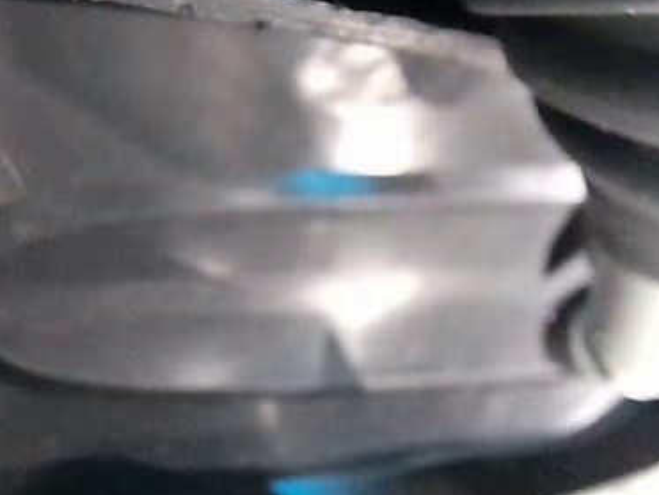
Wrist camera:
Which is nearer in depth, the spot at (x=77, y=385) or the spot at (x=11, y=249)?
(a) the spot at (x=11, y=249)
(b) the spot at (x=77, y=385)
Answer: a
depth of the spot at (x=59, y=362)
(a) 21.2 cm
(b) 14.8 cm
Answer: b
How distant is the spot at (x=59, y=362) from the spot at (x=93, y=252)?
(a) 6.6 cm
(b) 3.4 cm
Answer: b
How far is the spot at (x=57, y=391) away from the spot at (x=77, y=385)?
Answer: 0.6 cm.
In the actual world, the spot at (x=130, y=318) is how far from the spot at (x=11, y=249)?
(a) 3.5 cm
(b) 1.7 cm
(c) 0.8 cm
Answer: a
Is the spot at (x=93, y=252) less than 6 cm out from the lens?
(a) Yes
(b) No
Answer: b
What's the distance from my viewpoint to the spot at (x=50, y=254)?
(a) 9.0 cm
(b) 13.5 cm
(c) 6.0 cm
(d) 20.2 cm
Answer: b
